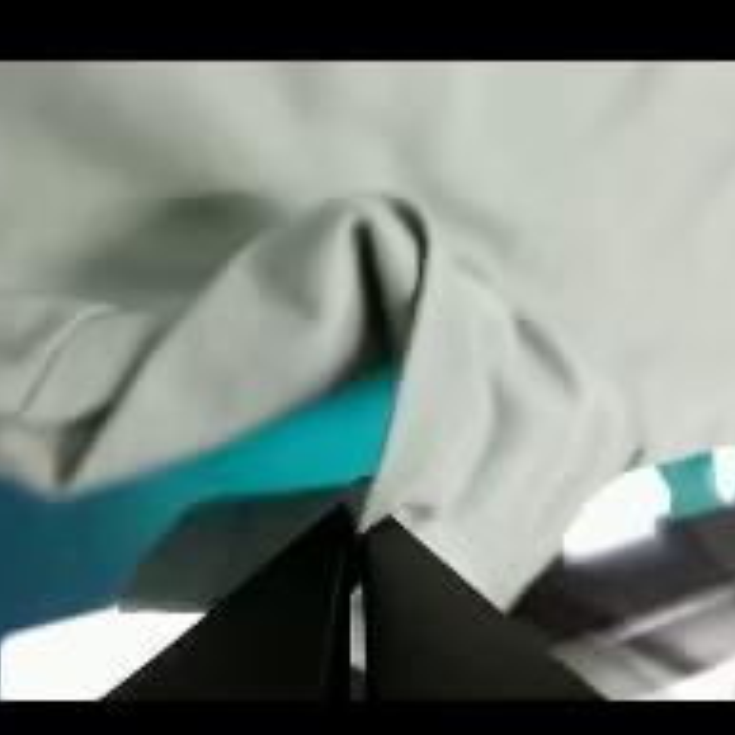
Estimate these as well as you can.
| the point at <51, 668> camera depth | 10.0 inches |
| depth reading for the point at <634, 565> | 14.9 inches |
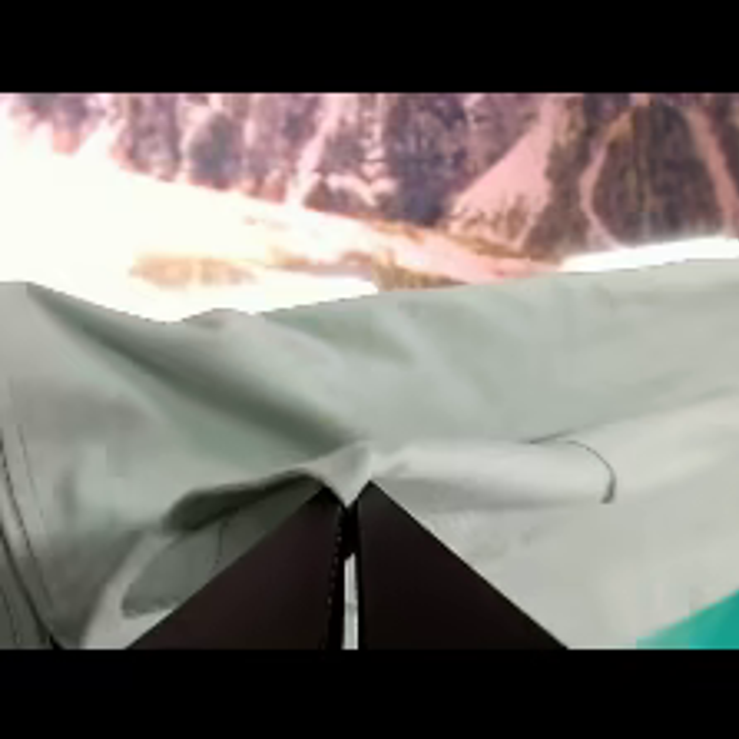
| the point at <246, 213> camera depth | 14.4 inches |
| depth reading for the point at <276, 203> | 14.7 inches |
